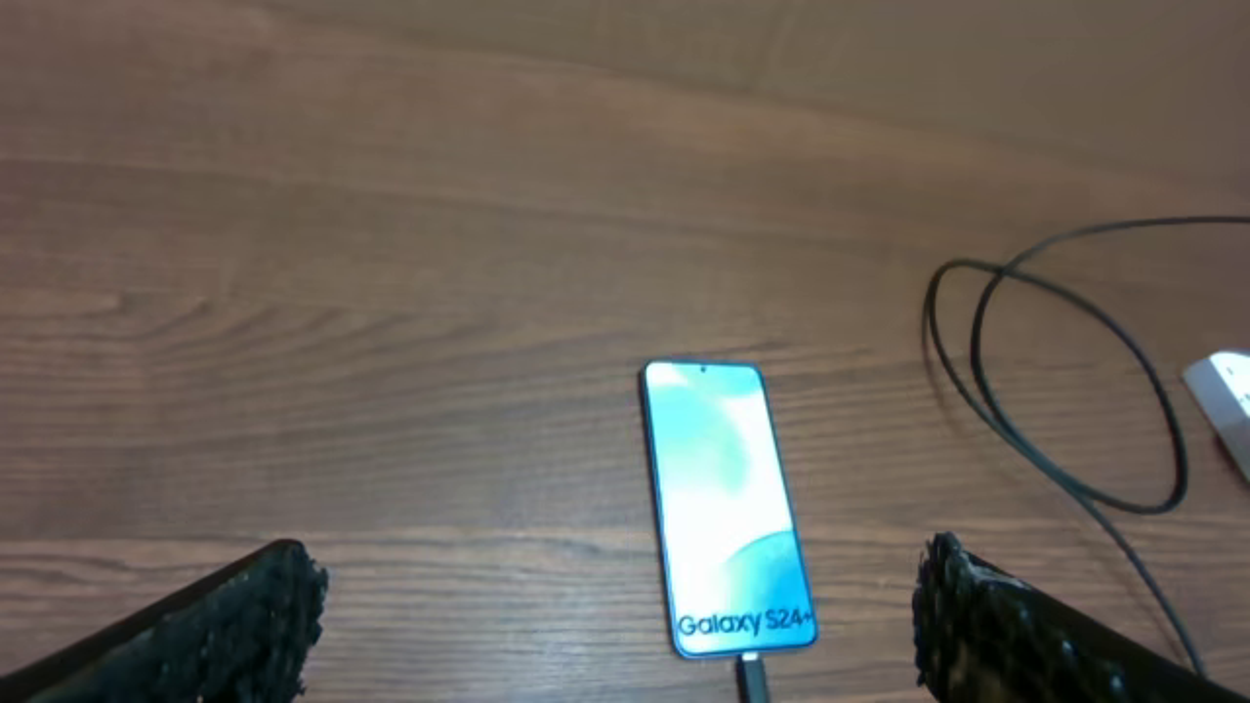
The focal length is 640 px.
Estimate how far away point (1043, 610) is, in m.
0.073
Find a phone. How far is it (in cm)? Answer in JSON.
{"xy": [735, 575], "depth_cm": 31.4}
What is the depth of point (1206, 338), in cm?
54.1
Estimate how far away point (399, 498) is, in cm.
30.1
